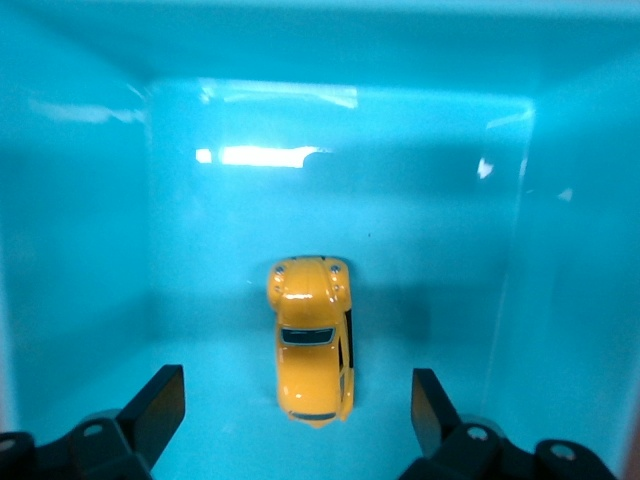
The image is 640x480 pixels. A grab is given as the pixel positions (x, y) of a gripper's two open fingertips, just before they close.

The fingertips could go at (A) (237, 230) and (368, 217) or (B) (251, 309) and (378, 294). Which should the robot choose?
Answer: B

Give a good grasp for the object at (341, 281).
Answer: [[262, 336], [370, 336]]

